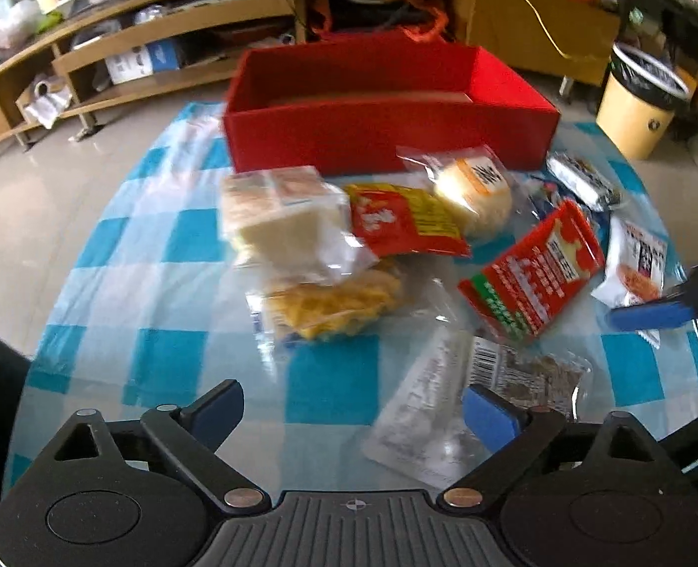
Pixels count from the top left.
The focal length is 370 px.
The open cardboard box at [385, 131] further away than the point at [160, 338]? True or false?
true

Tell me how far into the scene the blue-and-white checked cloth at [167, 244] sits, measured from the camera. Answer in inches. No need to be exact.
11

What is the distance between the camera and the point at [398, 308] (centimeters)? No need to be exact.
23

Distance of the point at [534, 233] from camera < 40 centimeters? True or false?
true

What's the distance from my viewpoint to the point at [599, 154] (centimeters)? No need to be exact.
35

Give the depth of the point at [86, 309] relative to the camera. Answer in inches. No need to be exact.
9

